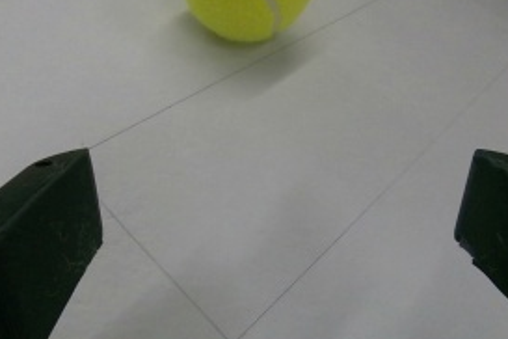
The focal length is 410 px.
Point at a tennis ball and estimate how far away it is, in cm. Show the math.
Pixel: (246, 10)
Opposite edges: (190, 11), (302, 11)
Apparent span = 302 - 190 = 112 px
Physical span ≈ 5.3 cm
Distance from the camera = focal length * physical span / apparent span = 410 * 5.3 / 112 = 19.4 cm
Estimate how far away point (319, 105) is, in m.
0.20
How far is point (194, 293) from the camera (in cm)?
13.4
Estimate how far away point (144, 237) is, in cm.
14.1
